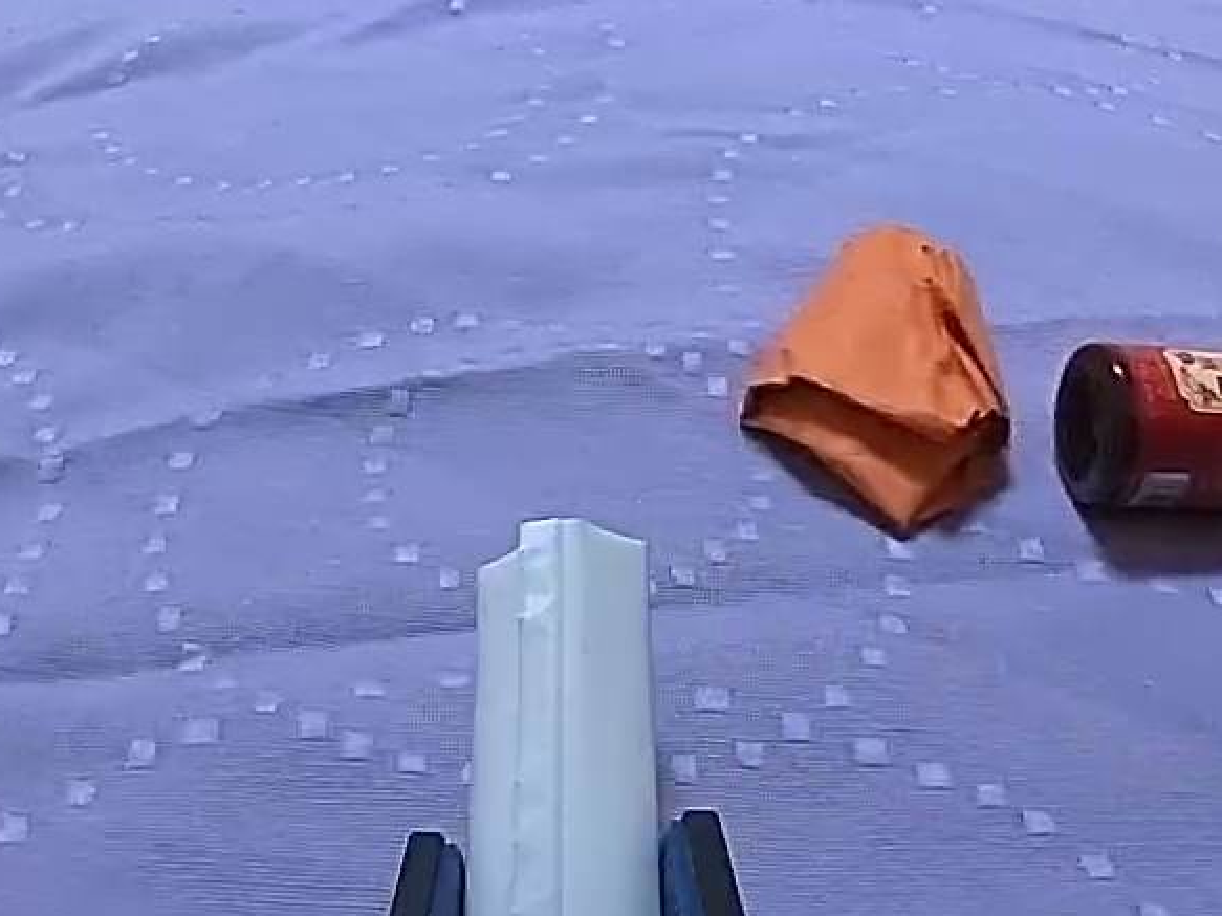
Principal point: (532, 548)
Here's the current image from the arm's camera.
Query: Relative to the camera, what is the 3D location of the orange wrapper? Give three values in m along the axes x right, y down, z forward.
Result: (0.046, -0.026, 0.177)
